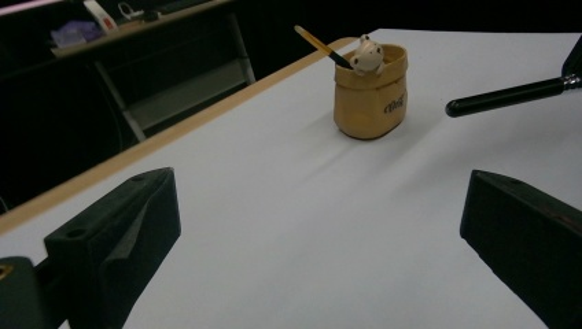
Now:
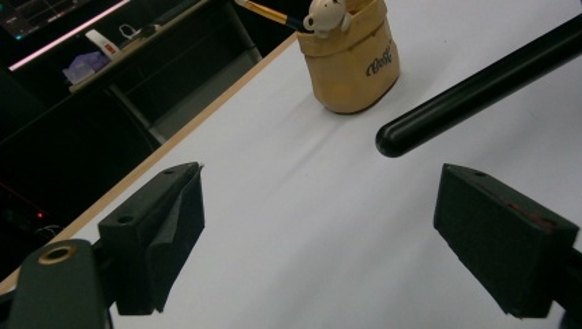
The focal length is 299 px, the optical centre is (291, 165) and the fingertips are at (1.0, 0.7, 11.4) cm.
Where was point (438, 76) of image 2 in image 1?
[435, 124]
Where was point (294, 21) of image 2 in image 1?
[335, 55]
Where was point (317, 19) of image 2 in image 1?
[361, 61]
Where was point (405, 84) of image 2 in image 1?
[408, 125]
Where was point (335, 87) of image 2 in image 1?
[357, 115]
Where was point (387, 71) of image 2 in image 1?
[398, 113]
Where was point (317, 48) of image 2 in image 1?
[352, 82]
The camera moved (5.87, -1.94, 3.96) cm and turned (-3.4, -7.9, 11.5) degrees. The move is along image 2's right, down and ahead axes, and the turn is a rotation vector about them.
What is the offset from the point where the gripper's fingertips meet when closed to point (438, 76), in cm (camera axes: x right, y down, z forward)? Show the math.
Same point in image 1: (435, 124)
Lens distortion: small
With the camera's turn undone = (435, 124) rotated by (3.4, 7.9, -11.5) degrees = (477, 67)
Shift in x = 477 − 438 = 39 px
Pixels from centre = 477 − 291 = 186 px
Depth = (focal length × move right − pixels from centre × move ahead) / shift = (299 × 5.87 − 186 × 3.96) / 39 = (1755.13 − 736.56) / 39 = 1018.57 / 39 = 26.1 cm
Right of the camera ≈ 13.0 cm
Down from the camera ≈ -7.9 cm
Offset = (right, down, depth) − fingertips = (13.0, -7.9, 26.1) − (1.0, 0.7, 11.4) = (12.0, -8.6, 14.7) cm
Would the fingertips close on that exact spot? no
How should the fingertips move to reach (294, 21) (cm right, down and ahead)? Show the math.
Same point in image 1: (335, 55)
Lens distortion: small
With the camera's turn undone = (335, 55) rotated by (3.4, 7.9, -11.5) degrees = (353, 20)
Shift in x = 353 − 294 = 59 px
Pixels from centre = 353 − 291 = 62 px
Depth = (focal length × move right − pixels from centre × move ahead) / shift = (299 × 5.87 − 62 × 3.96) / 59 = (1755.13 − 245.52) / 59 = 1509.61 / 59 = 25.6 cm
Right of the camera = (x − centre x) × depth / focal length = (294 − 291) × 25.6 / 299 = 0.3 cm
Down from the camera = (y − centre y) × depth / focal length = (21 − 165) × 25.6 / 299 = -12.3 cm
Offset = (right, down, depth) − fingertips = (0.3, -12.3, 25.6) − (1.0, 0.7, 11.4) = (-0.7, -13.0, 14.2) cm
Would the fingertips close on that exact spot? no
